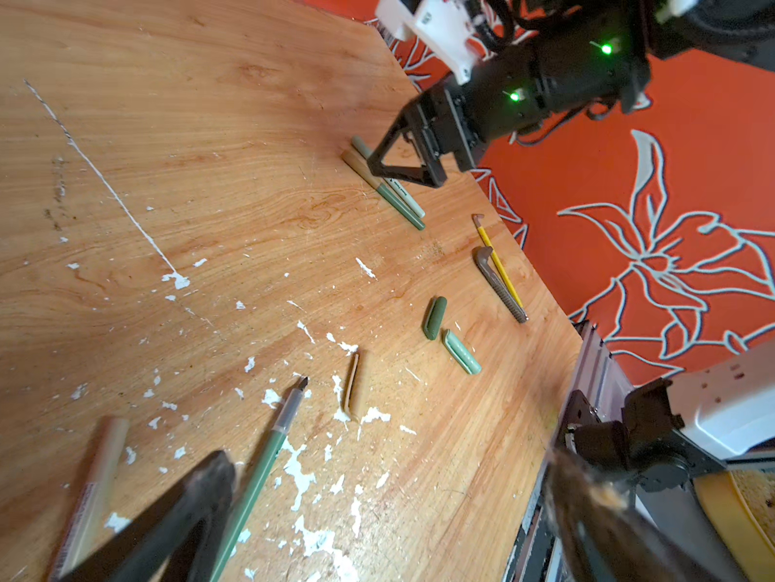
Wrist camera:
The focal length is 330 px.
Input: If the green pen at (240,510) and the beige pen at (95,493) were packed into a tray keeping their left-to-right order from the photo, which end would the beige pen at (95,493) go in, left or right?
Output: left
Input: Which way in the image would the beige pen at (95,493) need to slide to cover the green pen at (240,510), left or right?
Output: right
